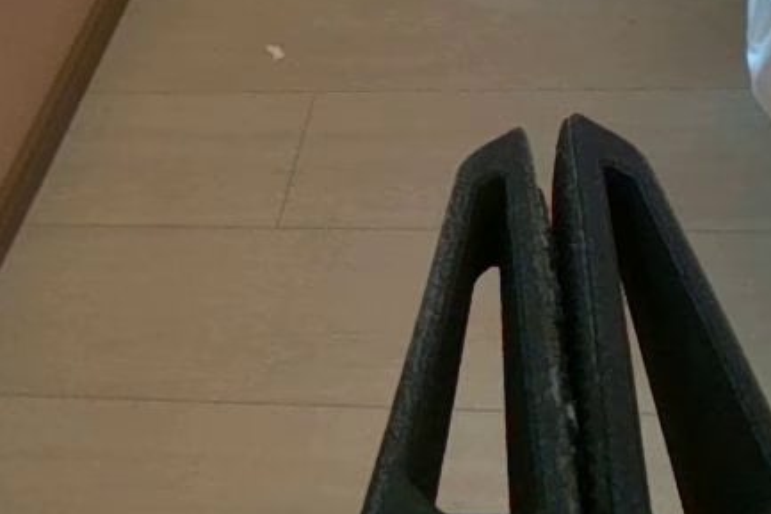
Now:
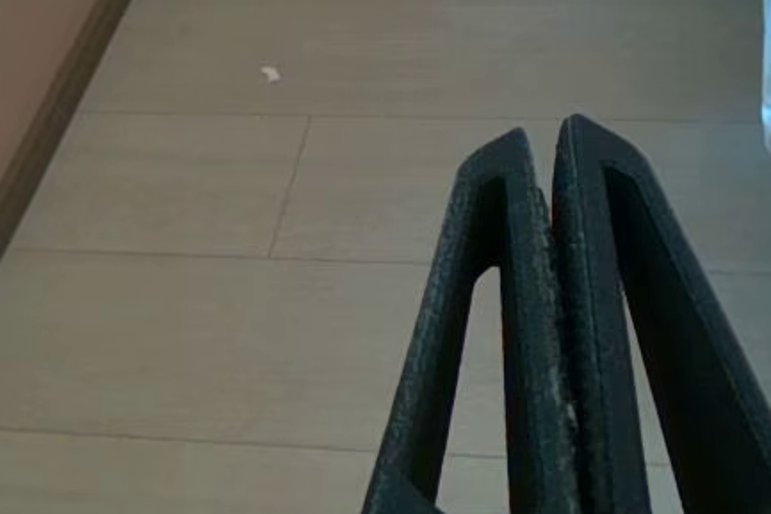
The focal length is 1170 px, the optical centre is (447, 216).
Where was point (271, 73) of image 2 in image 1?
[276, 52]
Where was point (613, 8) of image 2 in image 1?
out of view
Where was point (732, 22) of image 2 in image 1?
out of view
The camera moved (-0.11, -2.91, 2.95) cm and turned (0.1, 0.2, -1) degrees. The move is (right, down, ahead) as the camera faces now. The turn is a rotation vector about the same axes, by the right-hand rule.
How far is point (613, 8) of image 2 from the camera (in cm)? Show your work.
Same point in image 1: out of view, so can't triangulate
Depth by eye ≈ 131.4 cm
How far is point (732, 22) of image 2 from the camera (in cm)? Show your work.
Same point in image 1: out of view, so can't triangulate
Depth by eye ≈ 127.1 cm
